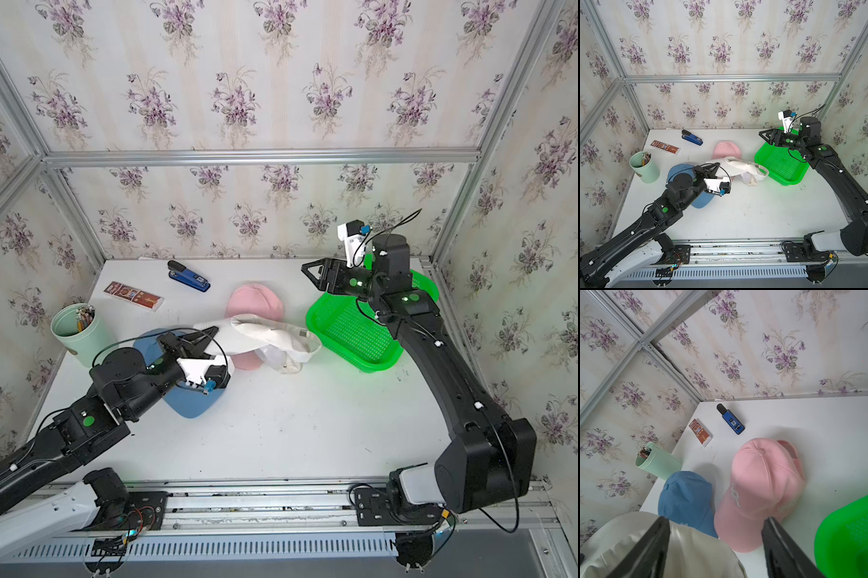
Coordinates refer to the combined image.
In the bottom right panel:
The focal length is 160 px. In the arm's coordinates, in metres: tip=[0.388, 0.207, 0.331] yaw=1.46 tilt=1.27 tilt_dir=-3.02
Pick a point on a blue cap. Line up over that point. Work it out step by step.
Blue cap: pixel (685, 496)
Where the gripper would land: (825, 568)
Gap right in the image ≈ -0.283 m
Gap up in the image ≈ 0.159 m
Image right, in the arm's axes = (cos(yaw), sin(yaw)) = (cos(1.46), sin(1.46)) = (0.111, 0.994)
Image up, in the arm's axes = (-sin(yaw), cos(yaw)) = (-0.994, 0.111)
Move = gap right · image right + gap up · image up = -0.283 · (0.111, 0.994) + 0.159 · (-0.994, 0.111) = (-0.189, -0.264) m
Goal = tip + move = (0.388, 0.207) + (-0.189, -0.264) = (0.199, -0.057) m
Length of the move = √((-0.189)² + (-0.264)²) = 0.325 m
Lined up before moving (within 0.02 m)? 0.325 ≥ 0.02, so no
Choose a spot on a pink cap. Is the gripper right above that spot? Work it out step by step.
Pink cap: pixel (759, 490)
Where the gripper would land: (825, 568)
Gap right in the image ≈ -0.060 m
Gap up in the image ≈ 0.123 m
Image right, in the arm's axes = (cos(yaw), sin(yaw)) = (cos(1.46), sin(1.46)) = (0.111, 0.994)
Image up, in the arm's axes = (-sin(yaw), cos(yaw)) = (-0.994, 0.111)
Move = gap right · image right + gap up · image up = -0.060 · (0.111, 0.994) + 0.123 · (-0.994, 0.111) = (-0.129, -0.046) m
Goal = tip + move = (0.388, 0.207) + (-0.129, -0.046) = (0.259, 0.161) m
Length of the move = √((-0.129)² + (-0.046)²) = 0.137 m
Lined up (within 0.02 m)? 0.137 ≥ 0.02, so no
